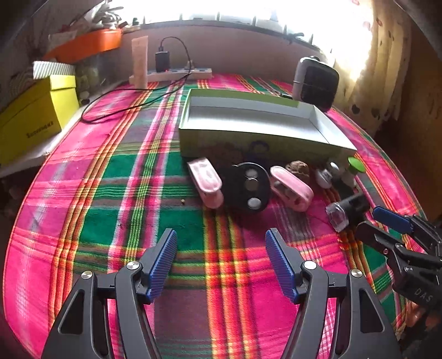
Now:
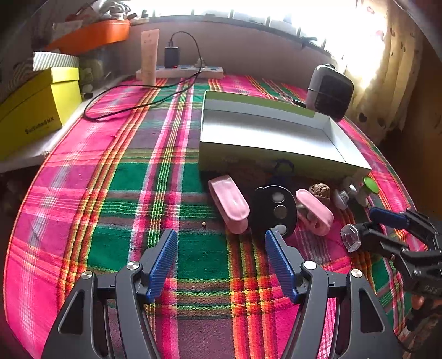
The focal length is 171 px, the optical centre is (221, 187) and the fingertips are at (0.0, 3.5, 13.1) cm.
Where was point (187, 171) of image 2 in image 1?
[171, 158]
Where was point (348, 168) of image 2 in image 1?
[331, 149]
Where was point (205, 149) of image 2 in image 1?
[184, 136]
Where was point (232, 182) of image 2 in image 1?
[208, 162]
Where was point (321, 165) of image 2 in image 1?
[302, 147]
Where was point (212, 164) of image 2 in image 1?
[193, 149]
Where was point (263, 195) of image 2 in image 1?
[237, 172]
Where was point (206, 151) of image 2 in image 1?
[185, 137]
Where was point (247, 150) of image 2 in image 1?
[224, 134]
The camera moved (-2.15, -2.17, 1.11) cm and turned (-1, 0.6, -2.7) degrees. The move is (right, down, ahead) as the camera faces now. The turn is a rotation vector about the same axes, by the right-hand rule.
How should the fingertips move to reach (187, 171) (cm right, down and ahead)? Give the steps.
In image 1: (171, 158)
Lens distortion: small
Corrected for the turn = (171, 158) rotated by (1, -0.6, 2.7) degrees = (170, 152)
Parallax in y = 152 - 171 = -19 px
Pixels from centre = 152 - 187 = -35 px
Depth = (focal length * move down - pixels from centre * move ahead) / parallax = (171 * (-2.17) - (-35) * 1.11) / (-19) = (-371.07 - (-38.85)) / (-19) = -332.22 / (-19) = 17.5 cm
Right of the camera = (x - centre x) * depth / focal length = (187 - 221) * 17.5 / 171 = -3.5 cm
Down from the camera = (y - centre y) * depth / focal length = (171 - 187) * 17.5 / 171 = -1.6 cm
From the fingertips = (right, down, depth) - fingertips = (-3.5, -1.6, 17.5) - (0.0, 3.5, 13.1) = (-3.5, -5.1, 4.4) cm
Would closing now pinch that exact spot? no
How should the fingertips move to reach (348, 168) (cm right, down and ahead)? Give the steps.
In image 1: (331, 149)
Lens distortion: too large to triangulate
Depth ≈ 17.1 cm
Right of the camera ≈ 16.2 cm
Down from the camera ≈ -2.4 cm
From the fingertips = (right, down, depth) - fingertips = (16.2, -2.4, 17.1) - (0.0, 3.5, 13.1) = (16.2, -5.9, 4.0) cm
Would closing now pinch that exact spot? no
